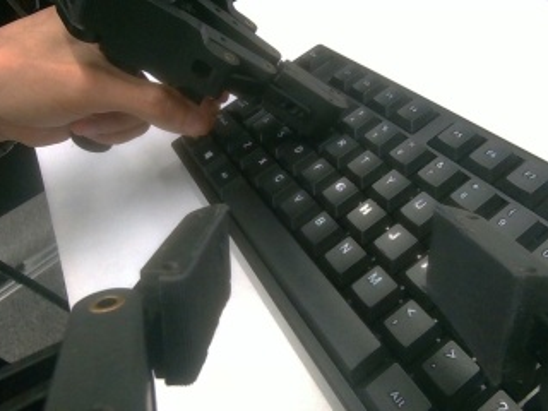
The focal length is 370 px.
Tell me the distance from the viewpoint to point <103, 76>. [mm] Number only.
188

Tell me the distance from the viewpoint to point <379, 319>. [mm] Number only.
137

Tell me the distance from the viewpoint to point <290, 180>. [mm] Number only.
192

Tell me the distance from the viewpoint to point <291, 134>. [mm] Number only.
213

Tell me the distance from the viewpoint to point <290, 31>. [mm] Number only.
330

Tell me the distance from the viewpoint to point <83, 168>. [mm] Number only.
296

